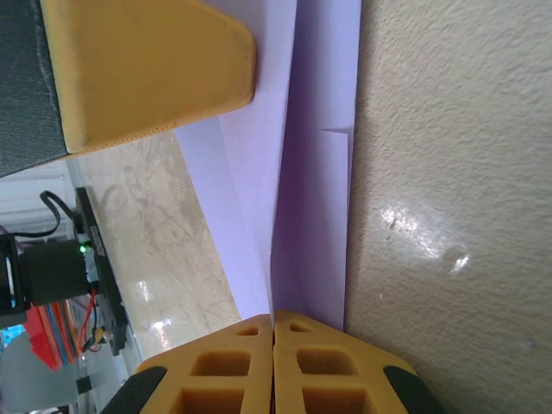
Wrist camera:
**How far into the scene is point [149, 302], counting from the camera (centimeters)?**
23.2 centimeters

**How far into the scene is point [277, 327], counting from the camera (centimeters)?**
8.0 centimeters

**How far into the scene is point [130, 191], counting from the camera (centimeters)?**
23.3 centimeters

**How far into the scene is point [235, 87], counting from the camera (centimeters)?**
7.6 centimeters

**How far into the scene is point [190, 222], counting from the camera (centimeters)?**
15.3 centimeters

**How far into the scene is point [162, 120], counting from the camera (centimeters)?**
6.8 centimeters

